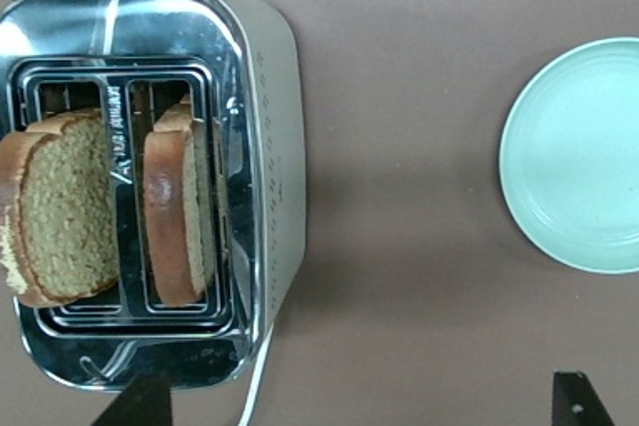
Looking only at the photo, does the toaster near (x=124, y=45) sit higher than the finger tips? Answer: yes
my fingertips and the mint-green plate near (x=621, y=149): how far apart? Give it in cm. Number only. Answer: 43.5
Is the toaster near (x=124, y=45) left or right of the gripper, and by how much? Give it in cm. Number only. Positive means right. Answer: -14.6
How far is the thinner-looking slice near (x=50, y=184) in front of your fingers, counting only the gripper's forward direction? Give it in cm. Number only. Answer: 18.7
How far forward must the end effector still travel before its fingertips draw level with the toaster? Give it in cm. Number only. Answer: 20.2
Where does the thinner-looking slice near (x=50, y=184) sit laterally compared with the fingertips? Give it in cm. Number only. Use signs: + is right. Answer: -18.3
